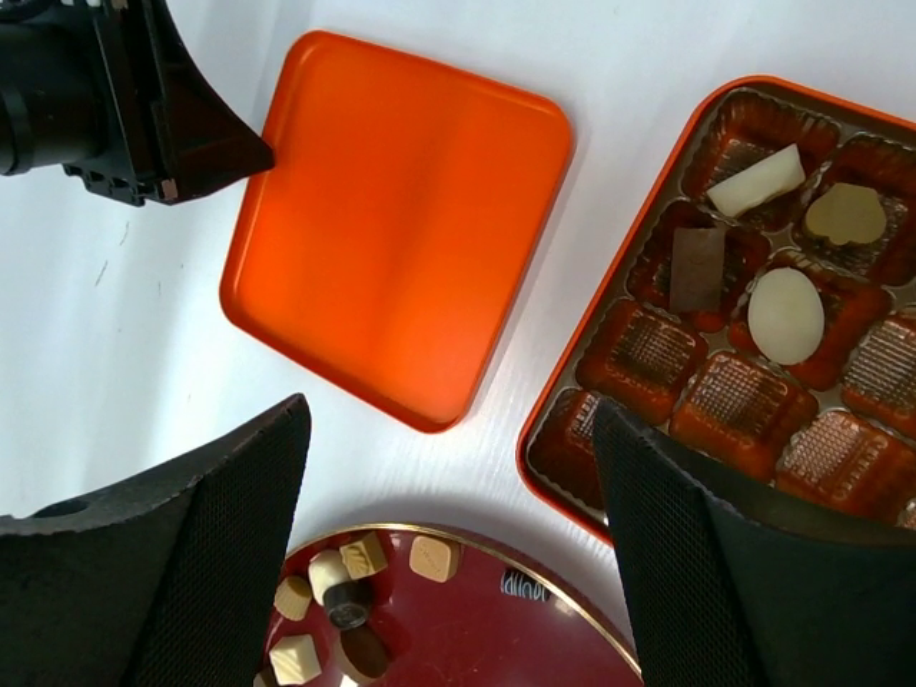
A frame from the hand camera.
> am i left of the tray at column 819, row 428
yes
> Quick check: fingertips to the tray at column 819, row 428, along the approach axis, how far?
Looks like 0.042 metres.
